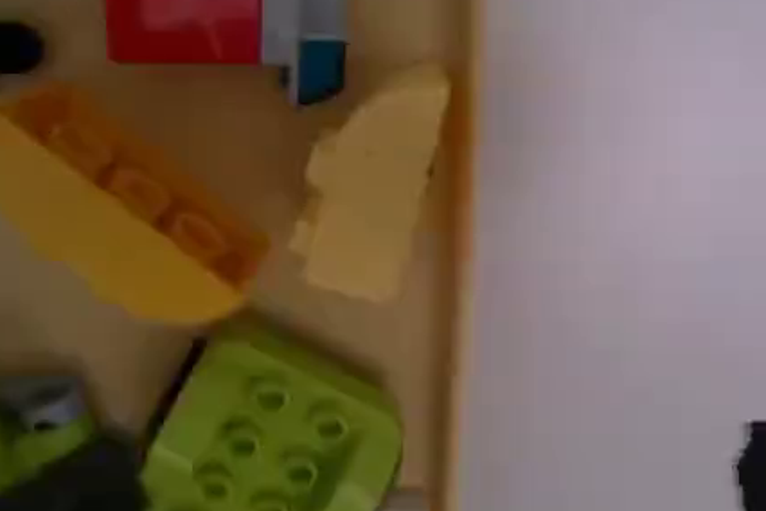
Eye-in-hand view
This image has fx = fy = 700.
Picture the gripper moving 14 centimetres forward the way it points: would its fingertips end up short of the orange curved block at <117, 204>?
A: No B: Yes
-> A
In the image, which vertical direction moves the gripper away from the orange curved block at <117, 204>?
A: down B: up
-> A
From the gripper, is the orange curved block at <117, 204> toward the right or left edge of the image?
A: right B: left
-> B
